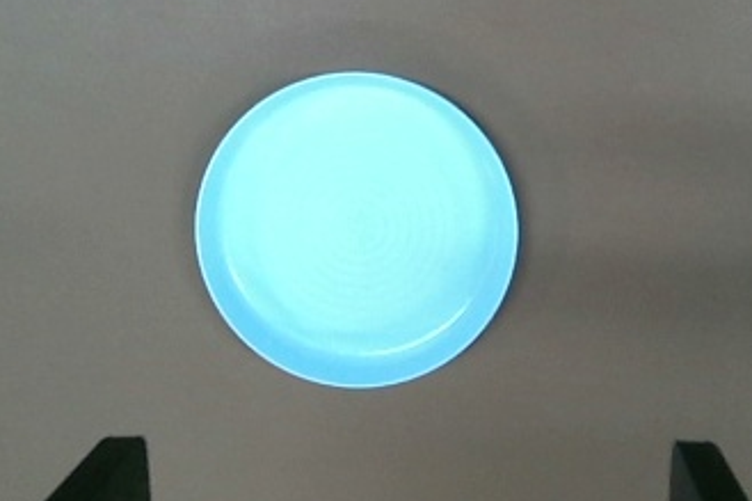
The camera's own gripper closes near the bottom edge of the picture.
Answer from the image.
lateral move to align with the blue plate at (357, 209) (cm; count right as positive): -5.4
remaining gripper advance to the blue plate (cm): 36.3
